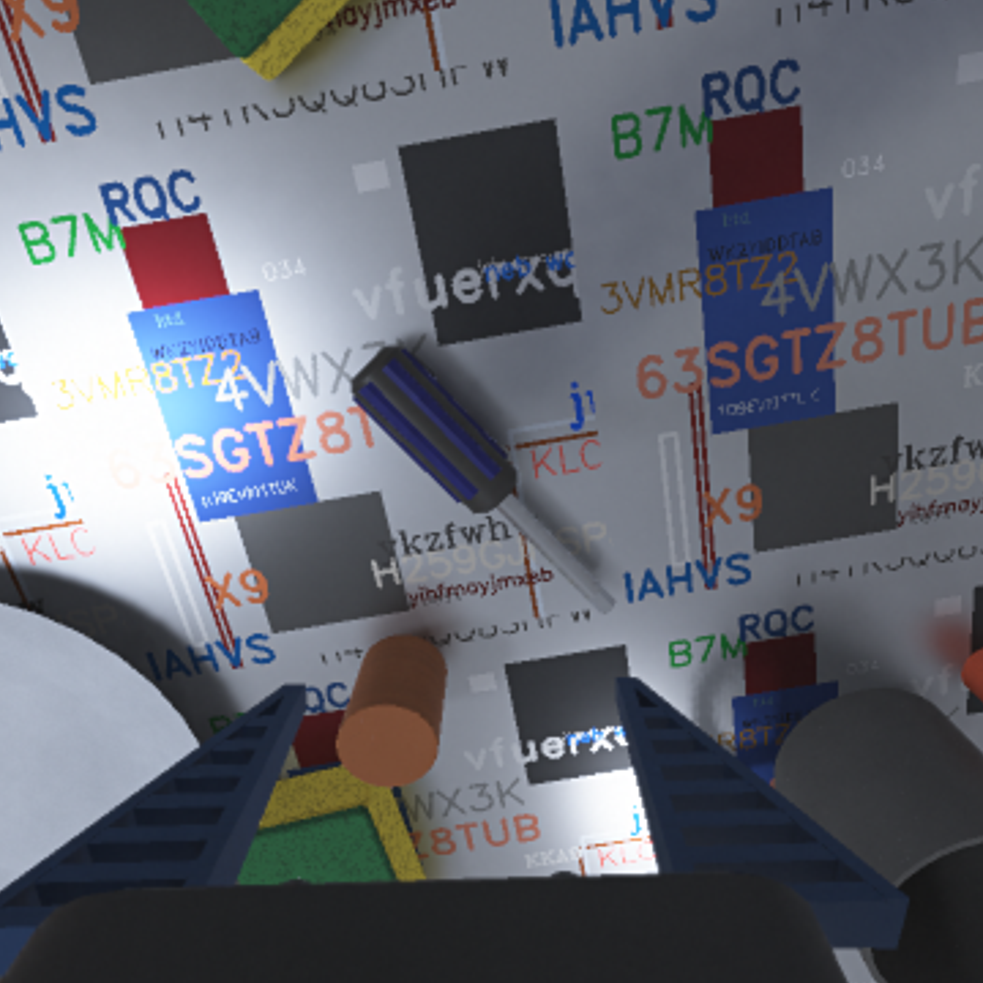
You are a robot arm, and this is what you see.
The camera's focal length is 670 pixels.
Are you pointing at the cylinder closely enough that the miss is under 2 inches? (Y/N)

N

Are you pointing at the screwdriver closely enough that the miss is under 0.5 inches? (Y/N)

N

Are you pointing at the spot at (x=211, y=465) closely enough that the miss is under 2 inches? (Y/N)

N

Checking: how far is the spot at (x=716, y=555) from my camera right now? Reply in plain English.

About 11.5 inches.

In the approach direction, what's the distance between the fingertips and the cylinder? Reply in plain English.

It's 3.4 inches.

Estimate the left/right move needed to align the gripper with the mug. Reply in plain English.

Around 6.6 inches to the right.

